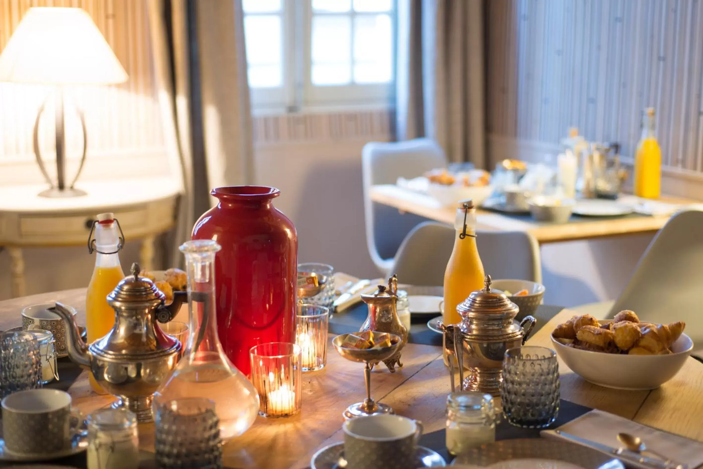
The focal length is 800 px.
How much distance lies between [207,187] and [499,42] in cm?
158

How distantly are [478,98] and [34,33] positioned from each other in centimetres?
205

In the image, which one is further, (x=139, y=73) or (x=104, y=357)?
(x=139, y=73)

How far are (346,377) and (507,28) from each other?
2851 millimetres

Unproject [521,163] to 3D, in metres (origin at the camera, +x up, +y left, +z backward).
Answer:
(0.25, -0.61, -2.89)

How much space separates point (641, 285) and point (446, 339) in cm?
99

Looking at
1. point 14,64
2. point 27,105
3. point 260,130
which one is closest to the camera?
point 14,64

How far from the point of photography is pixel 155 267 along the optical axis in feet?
11.0

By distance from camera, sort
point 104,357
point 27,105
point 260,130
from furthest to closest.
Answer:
point 260,130, point 27,105, point 104,357

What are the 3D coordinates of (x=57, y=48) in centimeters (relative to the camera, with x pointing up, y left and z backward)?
(60, 95, -260)

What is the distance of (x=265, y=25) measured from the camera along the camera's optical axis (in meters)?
3.64

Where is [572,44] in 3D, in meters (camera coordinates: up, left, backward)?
(0.80, -0.92, -3.36)

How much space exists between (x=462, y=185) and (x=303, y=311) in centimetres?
146

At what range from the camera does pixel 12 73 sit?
2555 millimetres

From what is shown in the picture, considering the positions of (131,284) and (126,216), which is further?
(126,216)

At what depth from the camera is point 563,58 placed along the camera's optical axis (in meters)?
3.42

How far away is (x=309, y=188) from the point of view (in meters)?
3.79

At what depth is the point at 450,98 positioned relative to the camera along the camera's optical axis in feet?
12.5

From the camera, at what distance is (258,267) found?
1168 mm

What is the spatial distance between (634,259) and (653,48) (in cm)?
79

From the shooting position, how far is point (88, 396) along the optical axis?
3.93 ft

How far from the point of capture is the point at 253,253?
116cm
